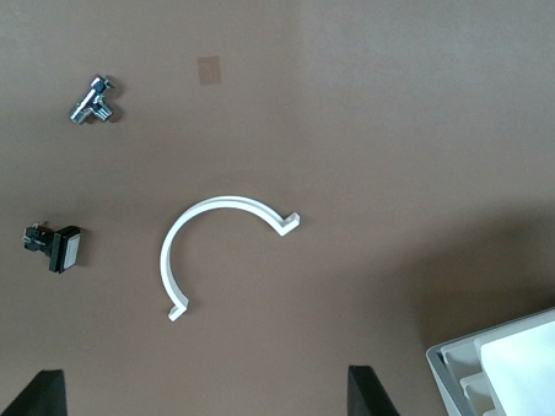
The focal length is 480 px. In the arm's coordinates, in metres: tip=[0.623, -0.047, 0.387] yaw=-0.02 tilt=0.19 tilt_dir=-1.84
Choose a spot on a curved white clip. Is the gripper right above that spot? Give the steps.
Curved white clip: at (283, 225)
Going straight down, the gripper lands at: (246, 157)
Gap right in the image: about 0.041 m
Gap up in the image: about -0.077 m
Image right, in the arm's axes = (cos(yaw), sin(yaw)) = (cos(-0.02), sin(-0.02)) = (1.000, -0.020)
Image up, in the arm's axes = (-sin(yaw), cos(yaw)) = (0.020, 1.000)
Move = gap right * image right + gap up * image up = 0.041 * (1.000, -0.020) + (-0.077) * (0.020, 1.000) = (0.039, -0.078) m
New position = tip + move = (0.623, -0.047) + (0.039, -0.078) = (0.662, -0.125) m
Length of the move = sqrt(0.039^2 + (-0.078)^2) = 0.087 m
Lined up (within 0.02 m)? 0.087 >= 0.02, so no
